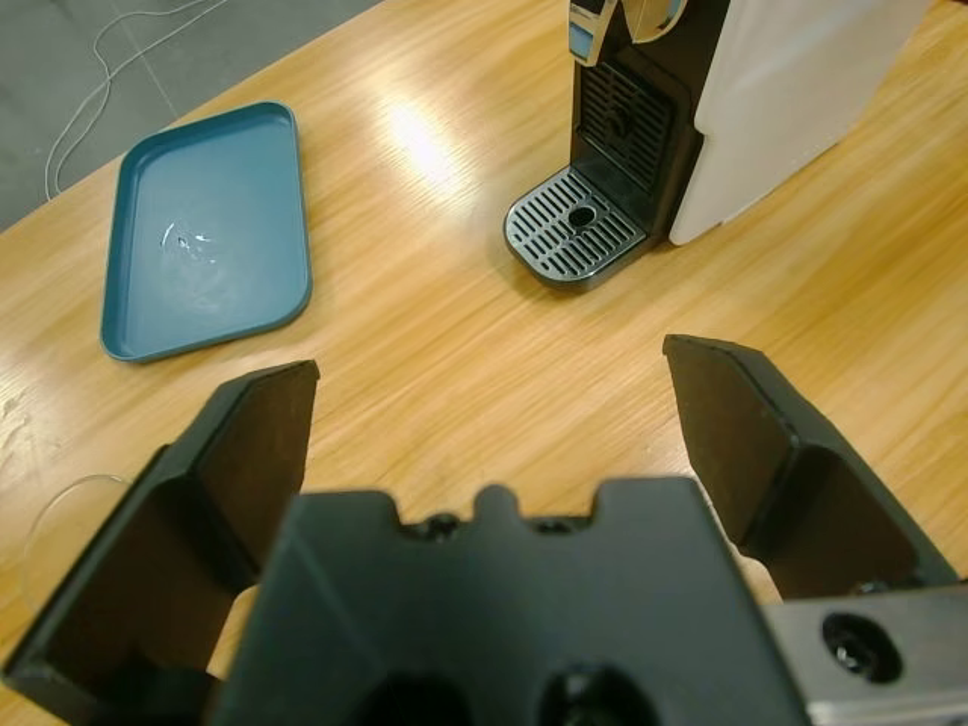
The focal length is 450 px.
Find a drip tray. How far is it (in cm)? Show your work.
Pixel: (566, 230)
Edge pixels: (526, 262), (606, 200)
Apparent span = sqrt((606 - 526)^2 + (262 - 200)^2) = 101 px
Physical span: about 7.2 cm
Depth = focal length * physical span / apparent span = 450 * 7.2 / 101 = 32.1 cm
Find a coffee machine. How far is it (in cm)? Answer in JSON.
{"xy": [707, 99], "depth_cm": 20.6}
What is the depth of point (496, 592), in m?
0.047
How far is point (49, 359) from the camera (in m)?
0.357
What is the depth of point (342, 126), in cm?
40.7
